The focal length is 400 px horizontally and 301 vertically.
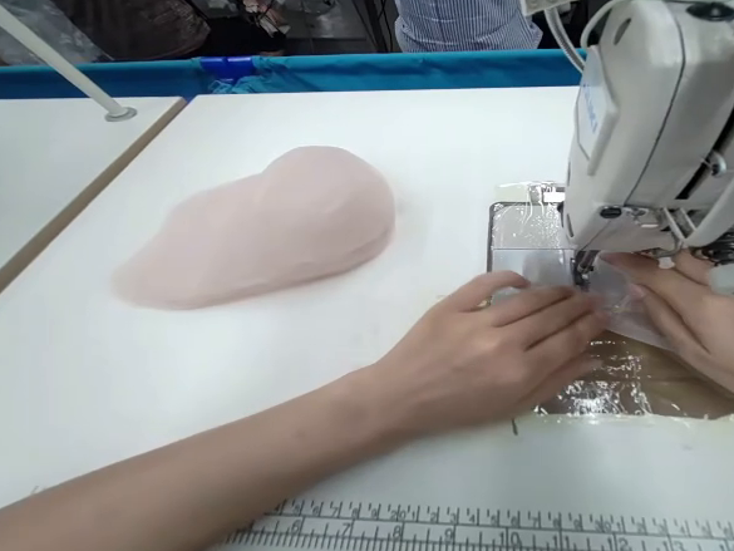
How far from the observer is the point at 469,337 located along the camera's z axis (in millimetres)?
201

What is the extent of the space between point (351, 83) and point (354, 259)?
1.413 feet

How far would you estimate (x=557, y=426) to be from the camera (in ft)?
0.73

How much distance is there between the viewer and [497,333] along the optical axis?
0.649ft

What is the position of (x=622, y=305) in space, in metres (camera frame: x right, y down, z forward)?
(0.174, 0.030, 0.247)

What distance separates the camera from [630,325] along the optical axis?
229 millimetres

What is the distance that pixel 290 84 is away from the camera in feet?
1.97

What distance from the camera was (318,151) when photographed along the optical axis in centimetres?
33.8

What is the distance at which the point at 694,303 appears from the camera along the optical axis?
0.592ft

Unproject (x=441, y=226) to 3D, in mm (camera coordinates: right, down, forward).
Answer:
(62, -54, 321)

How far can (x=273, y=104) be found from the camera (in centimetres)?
48.2

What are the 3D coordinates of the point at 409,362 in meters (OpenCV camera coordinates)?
(0.024, 0.059, 0.217)

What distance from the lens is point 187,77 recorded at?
0.62 meters
